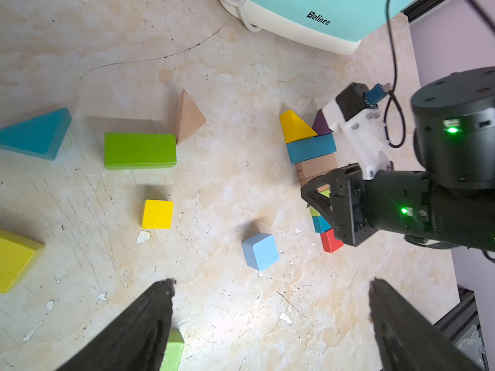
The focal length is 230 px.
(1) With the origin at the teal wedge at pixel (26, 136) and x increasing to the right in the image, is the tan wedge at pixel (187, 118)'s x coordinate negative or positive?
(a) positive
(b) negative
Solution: (a) positive
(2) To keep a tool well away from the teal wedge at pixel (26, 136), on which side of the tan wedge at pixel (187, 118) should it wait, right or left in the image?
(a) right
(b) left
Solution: (a) right
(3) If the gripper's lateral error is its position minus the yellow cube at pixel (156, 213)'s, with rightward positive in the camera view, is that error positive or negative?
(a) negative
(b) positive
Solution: (b) positive
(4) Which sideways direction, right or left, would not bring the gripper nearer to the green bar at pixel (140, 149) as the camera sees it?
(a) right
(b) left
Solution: (a) right
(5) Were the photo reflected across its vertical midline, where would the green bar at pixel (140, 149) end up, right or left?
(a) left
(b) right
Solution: (b) right
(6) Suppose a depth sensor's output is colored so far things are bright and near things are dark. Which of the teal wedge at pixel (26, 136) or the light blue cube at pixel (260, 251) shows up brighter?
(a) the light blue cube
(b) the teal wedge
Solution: (a) the light blue cube
